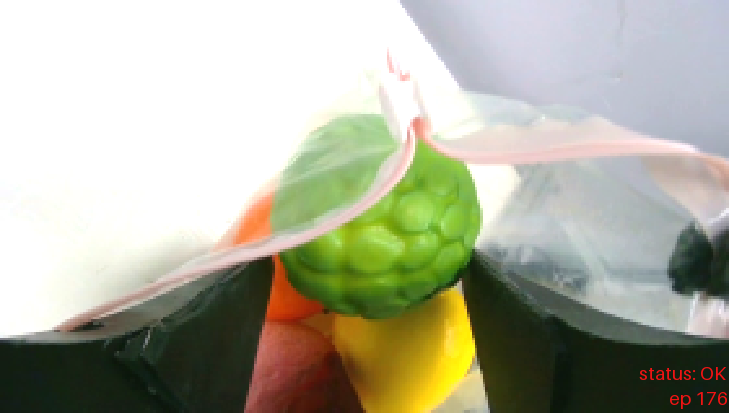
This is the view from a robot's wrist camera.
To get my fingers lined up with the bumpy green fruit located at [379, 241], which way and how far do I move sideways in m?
Right: 0.004 metres
